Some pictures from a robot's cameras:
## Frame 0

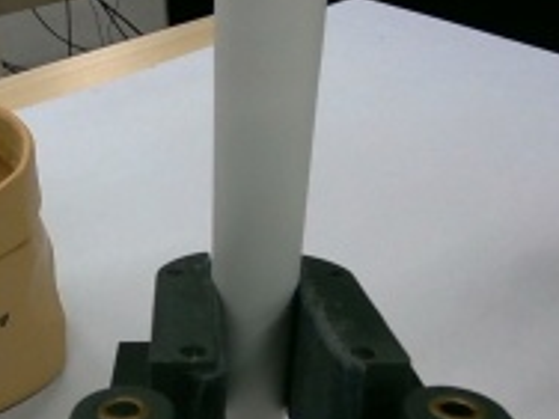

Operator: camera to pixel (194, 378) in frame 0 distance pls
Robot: 2.8 inches
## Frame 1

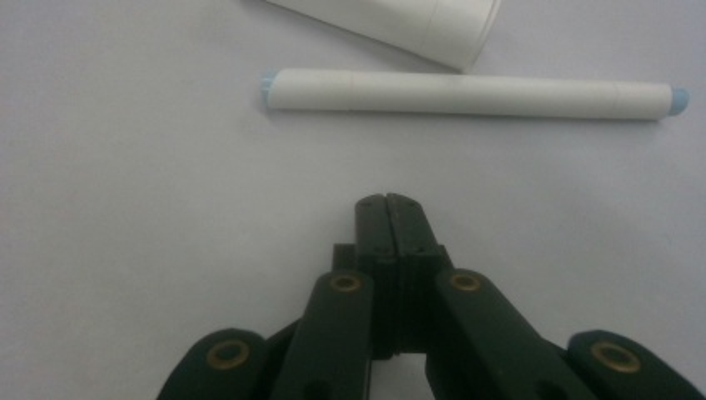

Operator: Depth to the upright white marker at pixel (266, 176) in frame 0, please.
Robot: 3.4 inches
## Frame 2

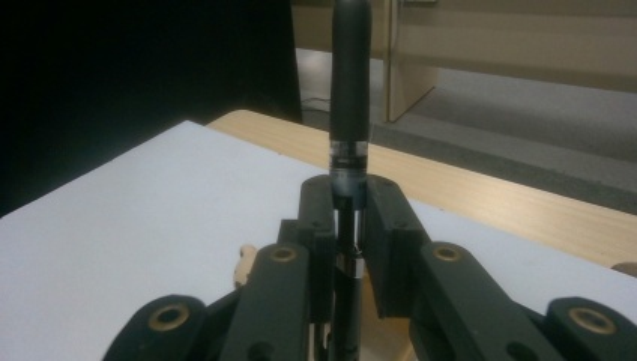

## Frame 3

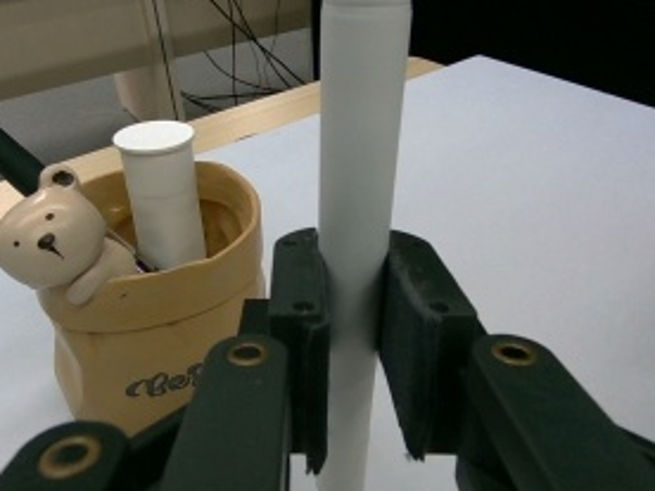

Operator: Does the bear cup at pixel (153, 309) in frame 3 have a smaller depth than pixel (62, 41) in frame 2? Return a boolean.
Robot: true
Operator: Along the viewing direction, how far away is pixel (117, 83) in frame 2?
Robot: 26.3 inches
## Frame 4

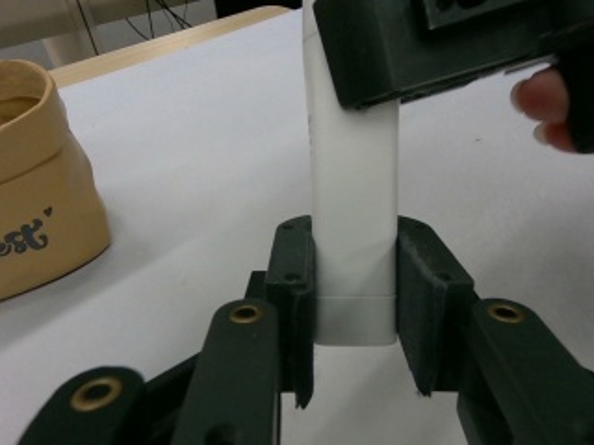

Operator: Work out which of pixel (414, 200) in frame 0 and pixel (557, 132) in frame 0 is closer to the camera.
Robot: pixel (414, 200) in frame 0
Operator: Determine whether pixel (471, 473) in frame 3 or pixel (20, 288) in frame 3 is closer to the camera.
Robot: pixel (471, 473) in frame 3
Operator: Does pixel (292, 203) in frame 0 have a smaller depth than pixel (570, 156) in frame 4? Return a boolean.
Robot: true
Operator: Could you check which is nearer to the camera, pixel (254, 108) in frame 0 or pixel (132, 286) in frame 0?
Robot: pixel (254, 108) in frame 0
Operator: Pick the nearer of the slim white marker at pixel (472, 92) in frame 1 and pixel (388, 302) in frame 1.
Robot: pixel (388, 302) in frame 1
